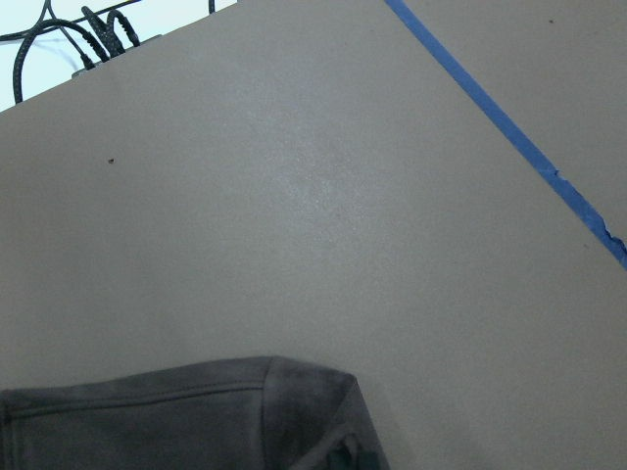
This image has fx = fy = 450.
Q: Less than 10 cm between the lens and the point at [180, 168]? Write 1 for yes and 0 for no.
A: 0
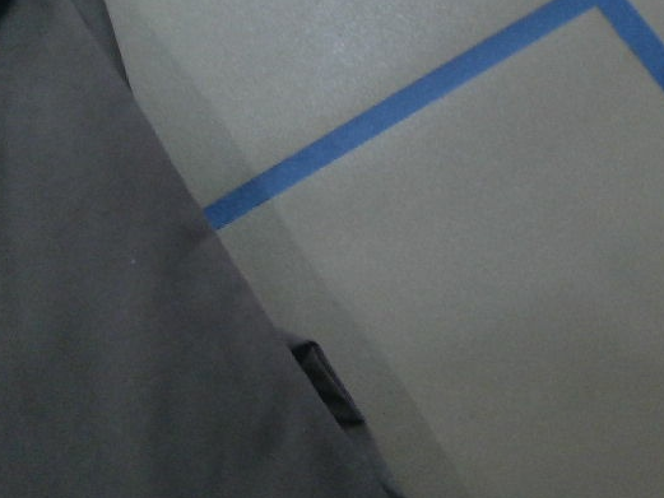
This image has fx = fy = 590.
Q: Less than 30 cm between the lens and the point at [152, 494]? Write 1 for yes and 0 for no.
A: 1
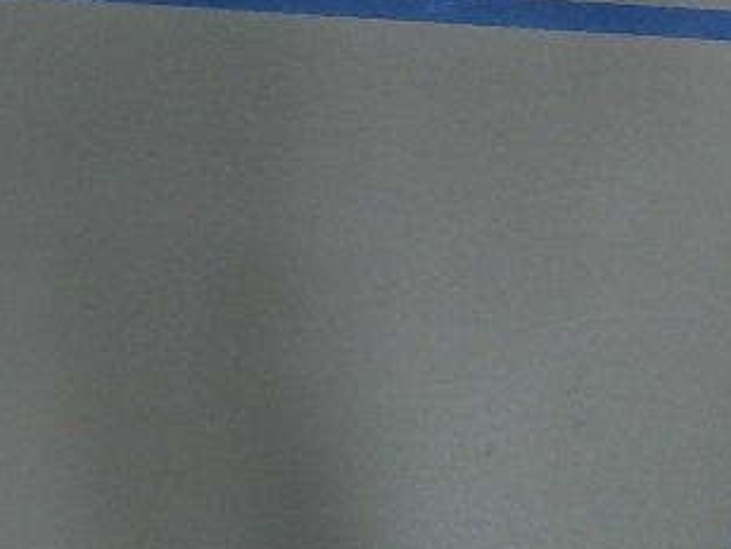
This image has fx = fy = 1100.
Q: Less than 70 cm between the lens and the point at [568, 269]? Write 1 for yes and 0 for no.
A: 1
